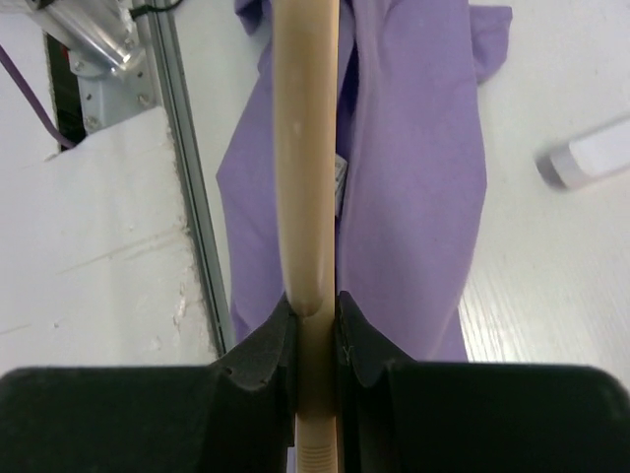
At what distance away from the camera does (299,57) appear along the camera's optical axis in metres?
0.089

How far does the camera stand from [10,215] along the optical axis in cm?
38.9

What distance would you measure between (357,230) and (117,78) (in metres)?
0.305

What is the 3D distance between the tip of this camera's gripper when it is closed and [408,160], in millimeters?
142

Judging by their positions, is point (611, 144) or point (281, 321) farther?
point (611, 144)

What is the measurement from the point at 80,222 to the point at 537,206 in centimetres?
39.7

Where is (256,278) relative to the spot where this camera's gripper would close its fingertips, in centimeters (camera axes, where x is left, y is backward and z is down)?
(4.6, -14.2, 0.6)

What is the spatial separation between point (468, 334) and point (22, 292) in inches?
15.92

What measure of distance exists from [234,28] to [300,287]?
0.346 m

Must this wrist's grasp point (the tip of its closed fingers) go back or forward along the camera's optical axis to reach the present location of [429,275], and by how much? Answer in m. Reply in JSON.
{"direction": "forward", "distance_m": 0.098}

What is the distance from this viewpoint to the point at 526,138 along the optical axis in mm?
288

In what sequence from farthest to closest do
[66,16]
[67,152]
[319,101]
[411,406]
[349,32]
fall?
[67,152] → [66,16] → [349,32] → [319,101] → [411,406]

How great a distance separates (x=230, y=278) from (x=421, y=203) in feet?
0.551

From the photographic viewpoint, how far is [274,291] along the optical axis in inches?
11.08

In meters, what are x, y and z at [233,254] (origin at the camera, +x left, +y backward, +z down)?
(0.067, -0.301, 0.012)

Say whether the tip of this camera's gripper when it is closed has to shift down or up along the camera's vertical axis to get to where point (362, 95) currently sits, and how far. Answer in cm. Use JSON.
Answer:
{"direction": "up", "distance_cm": 11.3}

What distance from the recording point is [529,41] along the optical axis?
29.9 centimetres

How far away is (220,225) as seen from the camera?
0.335 metres

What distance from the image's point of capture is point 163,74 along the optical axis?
375mm

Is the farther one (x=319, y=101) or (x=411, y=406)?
(x=319, y=101)

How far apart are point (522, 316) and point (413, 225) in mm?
105

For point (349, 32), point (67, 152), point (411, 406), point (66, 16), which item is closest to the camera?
point (411, 406)

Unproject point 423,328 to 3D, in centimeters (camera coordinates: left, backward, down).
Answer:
(-6.5, -24.1, 5.6)

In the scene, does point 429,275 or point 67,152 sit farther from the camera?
point 67,152

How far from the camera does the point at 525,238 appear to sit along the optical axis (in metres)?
0.276

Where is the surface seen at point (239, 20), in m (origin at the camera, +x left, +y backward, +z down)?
(0.077, -0.367, -0.209)

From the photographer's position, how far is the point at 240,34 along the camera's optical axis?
364mm
